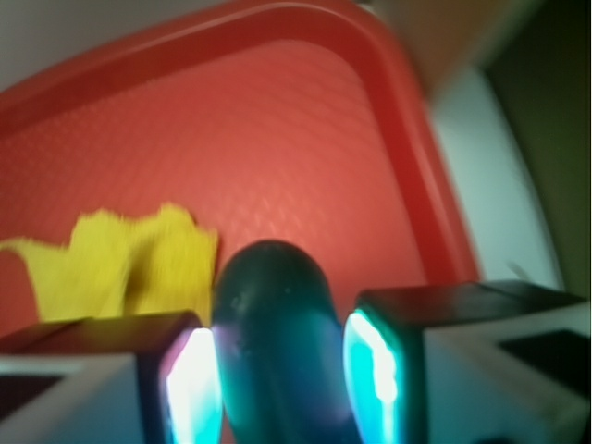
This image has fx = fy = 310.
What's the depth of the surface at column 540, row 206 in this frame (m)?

0.135 m.

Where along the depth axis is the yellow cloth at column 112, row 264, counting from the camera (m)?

0.133 m.

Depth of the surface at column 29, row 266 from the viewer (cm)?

13.5 cm.

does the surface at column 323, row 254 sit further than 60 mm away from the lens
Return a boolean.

True

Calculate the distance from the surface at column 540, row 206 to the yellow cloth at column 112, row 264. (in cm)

19.9 cm.

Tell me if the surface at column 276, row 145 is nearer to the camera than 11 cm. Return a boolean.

False

